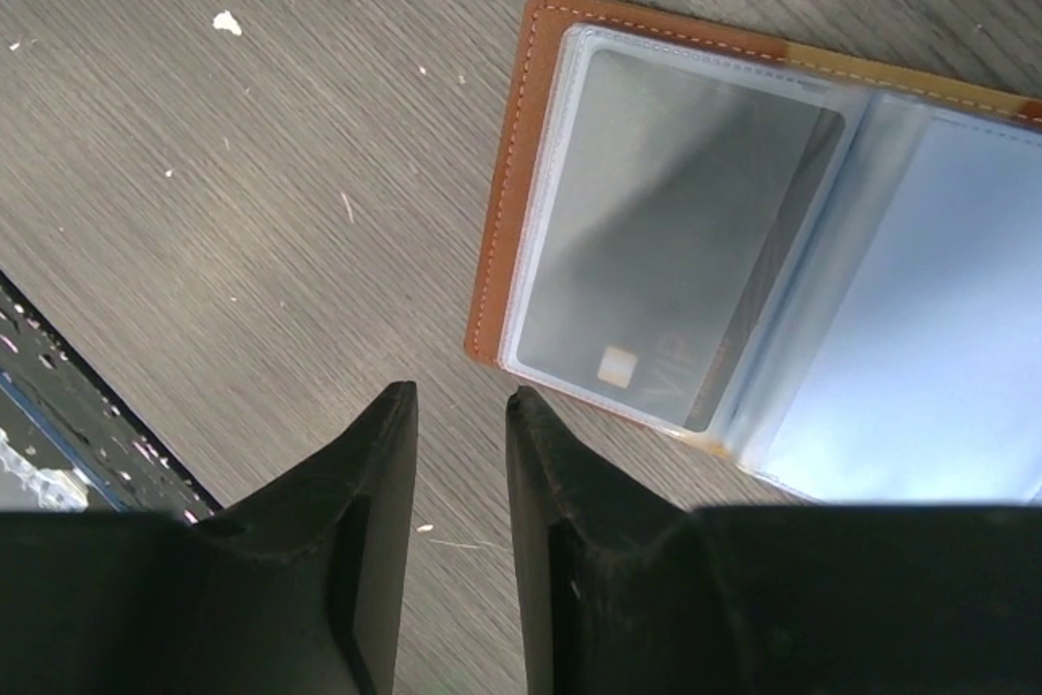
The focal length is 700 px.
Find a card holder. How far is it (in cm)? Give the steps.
Pixel: (791, 253)
Opposite edges: (789, 487), (887, 66)
Size in pixels = √((887 − 789)² + (487 − 66)²) = 432 px
Physical size ≈ 9.9 cm
Distance = focal length × physical size / size in pixels = 700 × 9.9 / 432 = 16.0 cm
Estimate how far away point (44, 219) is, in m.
0.292
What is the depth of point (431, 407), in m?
0.236
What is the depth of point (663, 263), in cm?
16.6
